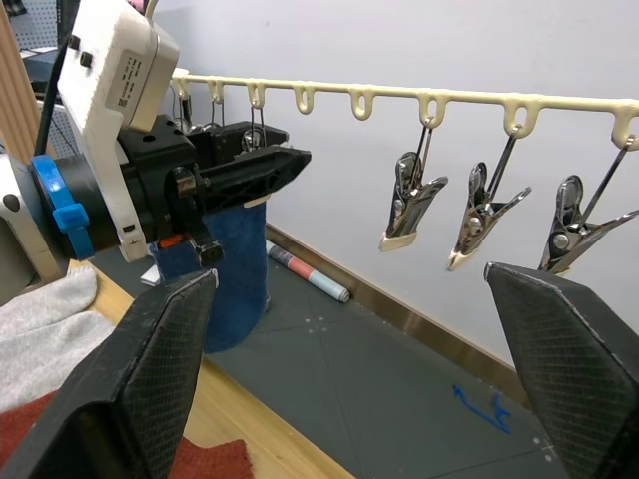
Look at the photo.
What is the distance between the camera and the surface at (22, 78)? 17.2in
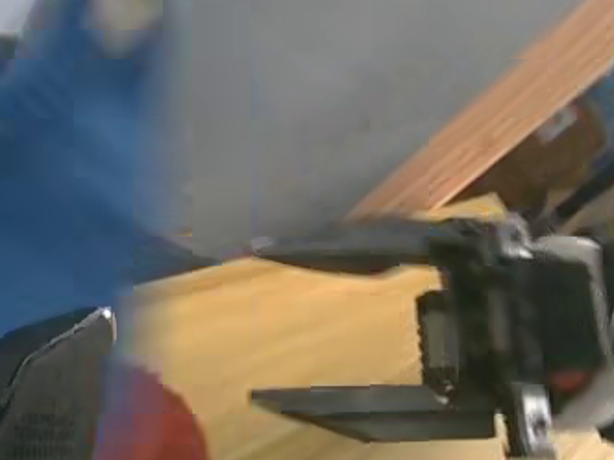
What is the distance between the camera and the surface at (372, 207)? 25.0in
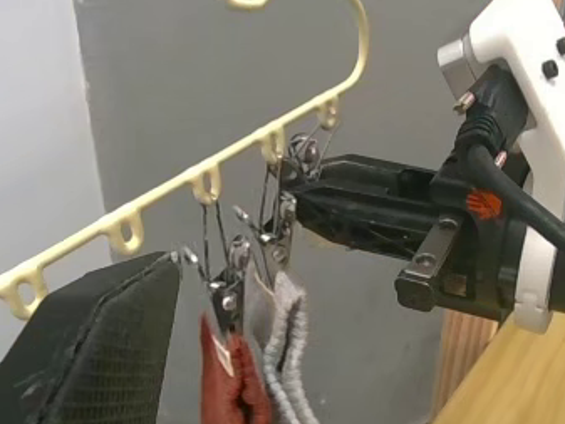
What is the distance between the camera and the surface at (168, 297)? 4.0in
